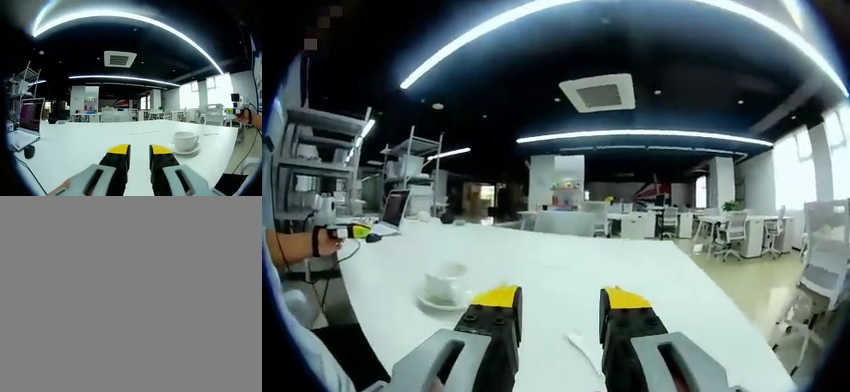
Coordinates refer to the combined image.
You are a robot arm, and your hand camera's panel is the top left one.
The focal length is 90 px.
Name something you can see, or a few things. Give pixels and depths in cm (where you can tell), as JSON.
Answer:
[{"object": "open laptop", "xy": [30, 116]}, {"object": "white coffee cup", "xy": [186, 140], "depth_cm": 26.1}, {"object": "white table", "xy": [82, 142], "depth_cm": 36.5}]

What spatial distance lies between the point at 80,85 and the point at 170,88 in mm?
6356

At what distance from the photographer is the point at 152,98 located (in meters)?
6.066

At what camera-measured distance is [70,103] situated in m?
4.267

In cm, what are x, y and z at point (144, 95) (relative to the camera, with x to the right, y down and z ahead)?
(48.5, -72.2, 608.5)

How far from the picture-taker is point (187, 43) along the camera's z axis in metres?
1.543

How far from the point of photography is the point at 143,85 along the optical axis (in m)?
5.668

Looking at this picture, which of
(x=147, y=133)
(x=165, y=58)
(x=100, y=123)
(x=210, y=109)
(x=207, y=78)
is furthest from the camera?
(x=207, y=78)

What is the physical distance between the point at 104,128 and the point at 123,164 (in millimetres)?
739

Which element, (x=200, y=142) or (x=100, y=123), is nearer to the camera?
(x=200, y=142)

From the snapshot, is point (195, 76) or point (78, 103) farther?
point (78, 103)

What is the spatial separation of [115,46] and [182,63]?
2512 millimetres

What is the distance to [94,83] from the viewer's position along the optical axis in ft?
15.896

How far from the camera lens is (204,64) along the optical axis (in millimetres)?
2491

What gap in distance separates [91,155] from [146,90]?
6.117m

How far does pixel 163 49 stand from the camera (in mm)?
2116

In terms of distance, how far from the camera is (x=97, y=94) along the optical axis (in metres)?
3.907

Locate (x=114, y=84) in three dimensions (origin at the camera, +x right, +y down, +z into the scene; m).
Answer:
(-1.506, -1.417, 5.394)
